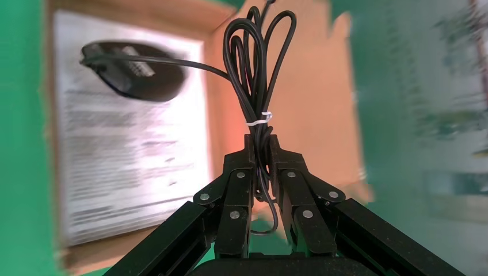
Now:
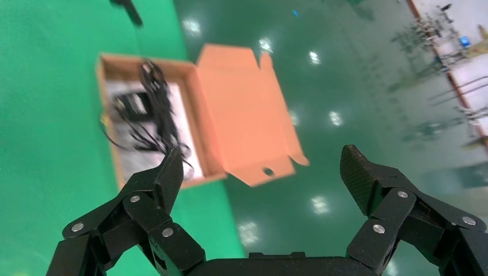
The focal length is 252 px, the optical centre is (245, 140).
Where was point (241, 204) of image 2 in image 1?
[266, 245]
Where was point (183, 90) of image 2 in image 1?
[208, 53]
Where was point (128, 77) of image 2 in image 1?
[113, 10]
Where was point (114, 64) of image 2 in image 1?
out of view
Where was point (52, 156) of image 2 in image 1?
out of view
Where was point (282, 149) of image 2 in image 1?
[341, 171]
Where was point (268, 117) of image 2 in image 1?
[331, 117]
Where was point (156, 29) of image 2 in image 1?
out of view
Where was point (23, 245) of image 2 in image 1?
out of view
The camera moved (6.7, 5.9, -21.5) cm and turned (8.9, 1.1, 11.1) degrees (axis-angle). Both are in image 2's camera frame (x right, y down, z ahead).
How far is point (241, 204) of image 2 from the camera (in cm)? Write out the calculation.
Match in image 1: (266, 245)
Lens distortion: small
Corrected for the turn = (266, 245) rotated by (-8.9, -1.1, -11.1) degrees = (288, 288)
Parallax in y = 288 - 204 = 84 px
Pixels from centre = 288 - 140 = 148 px
Depth = (focal length * move down - pixels from centre * move ahead) / parallax = (252 * 5.9 - 148 * (-21.5)) / 84 = (1486.8 - (-3182)) / 84 = 4668.8 / 84 = 55.6 cm
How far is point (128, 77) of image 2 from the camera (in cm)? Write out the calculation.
Match in image 1: (113, 10)
Lens distortion: small
Corrected for the turn = (113, 10) rotated by (-8.9, -1.1, -11.1) degrees = (97, 81)
Parallax in x = 97 - 128 = -31 px
Pixels from centre = 97 - 245 = -148 px
Depth = (focal length * move right - pixels from centre * move ahead) / parallax = (252 * 6.7 - (-148) * (-21.5)) / (-31) = (1688.4 - 3182) / (-31) = -1493.6 / (-31) = 48.2 cm
